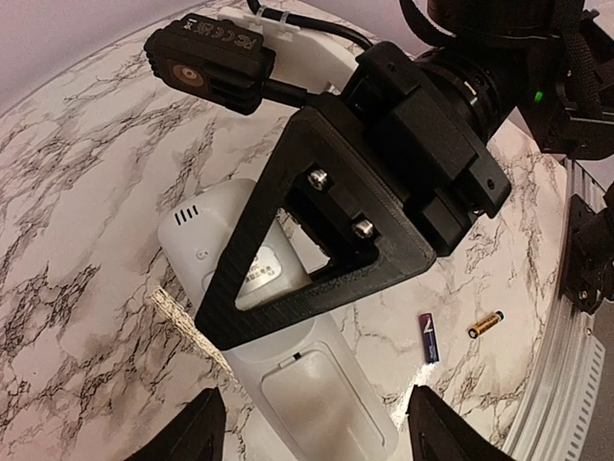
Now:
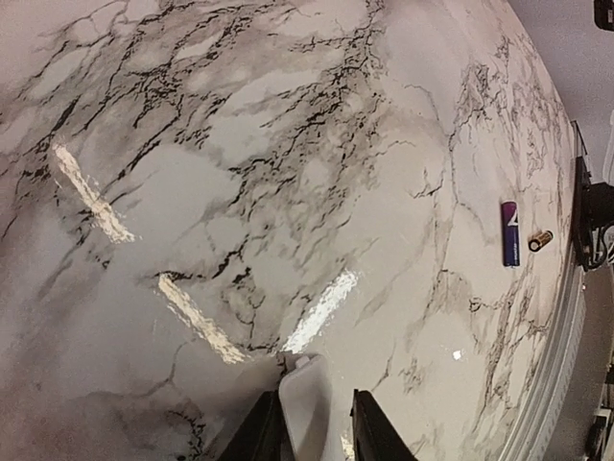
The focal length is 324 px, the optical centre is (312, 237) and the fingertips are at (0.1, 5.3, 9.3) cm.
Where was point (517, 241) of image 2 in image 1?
[434, 342]
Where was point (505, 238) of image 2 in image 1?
[425, 342]
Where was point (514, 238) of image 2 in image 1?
[431, 341]
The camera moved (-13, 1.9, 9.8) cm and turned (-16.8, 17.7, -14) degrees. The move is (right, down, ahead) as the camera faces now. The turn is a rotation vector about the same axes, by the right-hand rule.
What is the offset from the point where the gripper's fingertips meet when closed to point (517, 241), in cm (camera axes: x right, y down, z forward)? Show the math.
Same point in image 1: (434, 342)
Lens distortion: too large to triangulate
Estimated depth ≈ 18.3 cm
Right of the camera ≈ 13.4 cm
Down from the camera ≈ 0.3 cm
From the fingertips = (right, down, depth) - fingertips = (13.4, 0.3, 18.3) - (0.1, 5.3, 9.3) = (13.3, -5.0, 9.0) cm
Between the fingers? no
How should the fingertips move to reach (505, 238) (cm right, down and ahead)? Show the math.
Same point in image 1: (425, 342)
Lens distortion: too large to triangulate
Estimated depth ≈ 18.7 cm
Right of the camera ≈ 12.6 cm
Down from the camera ≈ 0.1 cm
From the fingertips = (right, down, depth) - fingertips = (12.6, 0.1, 18.7) - (0.1, 5.3, 9.3) = (12.5, -5.2, 9.4) cm
Between the fingers? no
